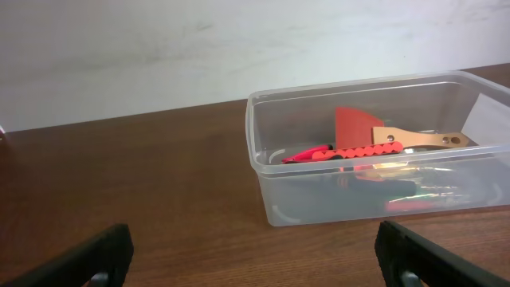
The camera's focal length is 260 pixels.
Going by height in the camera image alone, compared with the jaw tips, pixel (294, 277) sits lower.
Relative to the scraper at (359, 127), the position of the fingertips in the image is lower.
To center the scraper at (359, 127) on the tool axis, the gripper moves 0.153 m right and 0.073 m down.
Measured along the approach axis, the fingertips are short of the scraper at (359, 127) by 0.283 m.
